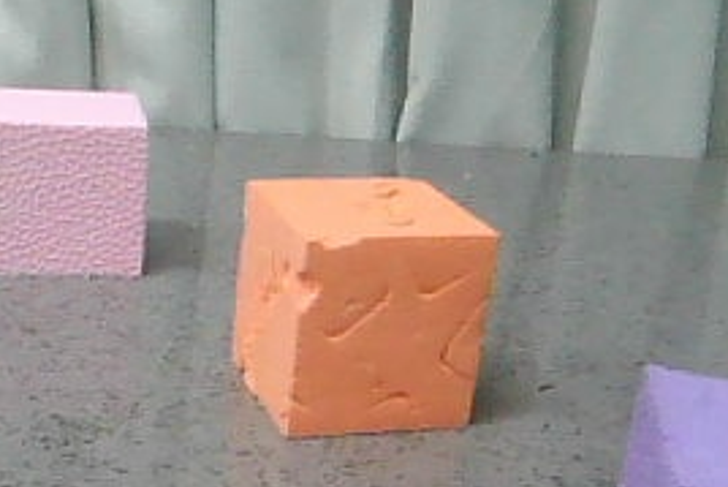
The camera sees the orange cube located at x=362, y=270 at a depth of 37.7 cm.
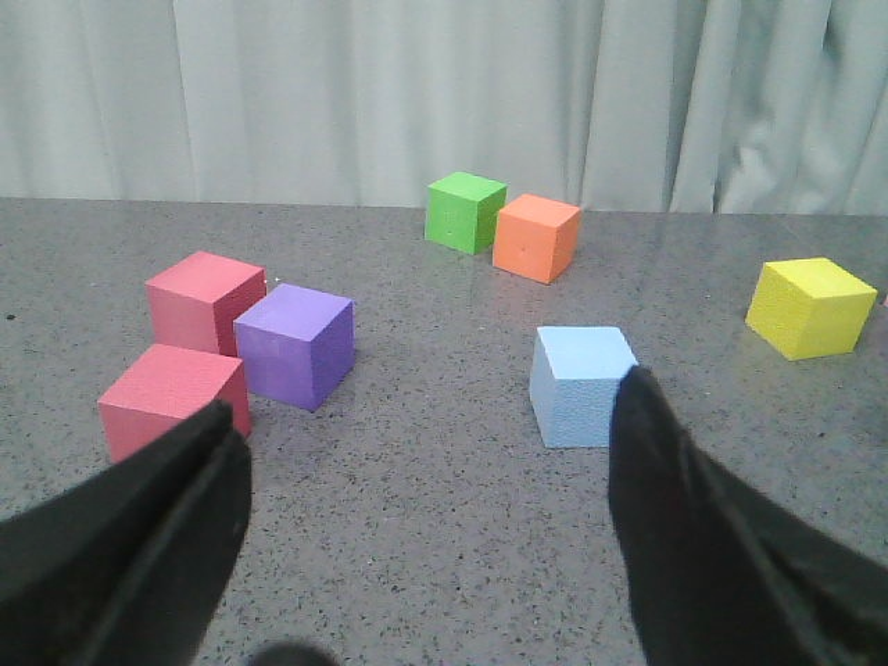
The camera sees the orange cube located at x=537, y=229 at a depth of 62.9 cm.
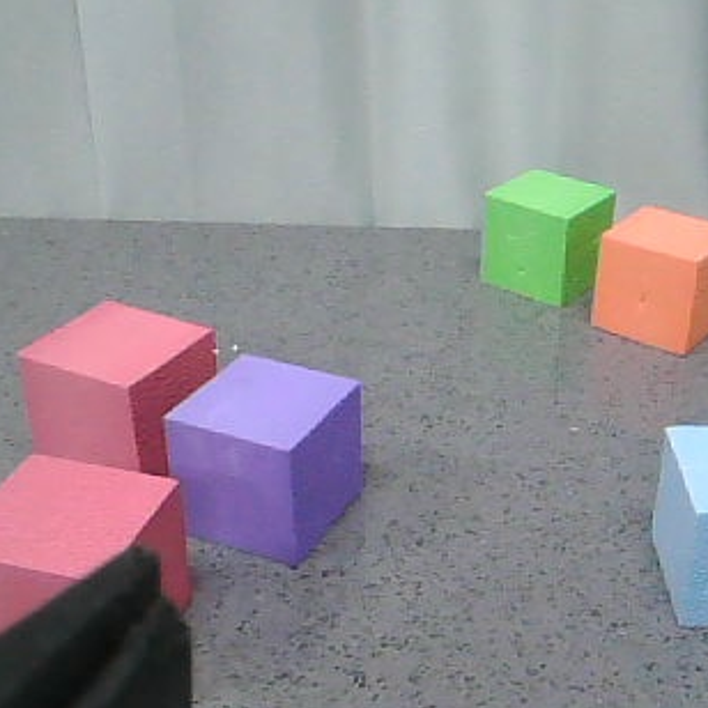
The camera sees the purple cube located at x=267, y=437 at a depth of 45.5 cm.
